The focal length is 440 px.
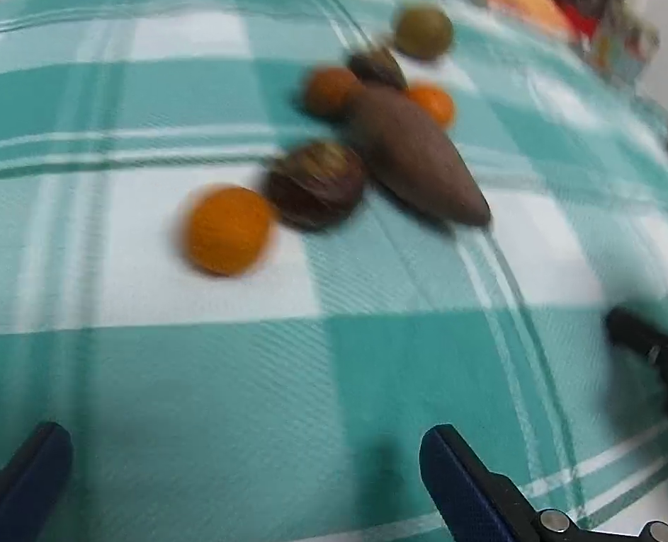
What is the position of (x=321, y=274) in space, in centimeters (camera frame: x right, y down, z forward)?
(-0.4, 0.1, 15.9)

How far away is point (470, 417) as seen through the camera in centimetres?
14.3

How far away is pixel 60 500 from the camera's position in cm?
9.0

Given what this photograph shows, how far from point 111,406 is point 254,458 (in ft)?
0.147

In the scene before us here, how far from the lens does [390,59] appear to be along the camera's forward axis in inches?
9.36

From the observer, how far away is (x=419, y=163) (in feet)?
0.577

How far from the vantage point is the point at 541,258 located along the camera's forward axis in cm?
20.6

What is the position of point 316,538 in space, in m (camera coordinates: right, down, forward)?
(-0.002, 0.074, 0.106)

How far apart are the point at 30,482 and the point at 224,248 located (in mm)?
90

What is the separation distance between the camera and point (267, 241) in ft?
0.472

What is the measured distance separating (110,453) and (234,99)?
178 mm

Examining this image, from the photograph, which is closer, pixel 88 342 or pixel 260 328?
pixel 88 342

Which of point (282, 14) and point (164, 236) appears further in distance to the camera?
point (282, 14)

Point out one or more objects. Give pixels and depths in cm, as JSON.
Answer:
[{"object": "dark round fruit", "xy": [314, 184], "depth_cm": 15.9}, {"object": "brown sweet potato", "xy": [418, 163], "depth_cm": 17.6}, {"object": "green-brown fruit", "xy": [422, 32], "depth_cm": 28.1}]

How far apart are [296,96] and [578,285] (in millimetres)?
180

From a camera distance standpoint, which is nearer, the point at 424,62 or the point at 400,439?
the point at 400,439

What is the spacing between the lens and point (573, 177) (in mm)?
274

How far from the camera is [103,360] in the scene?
4.64 inches
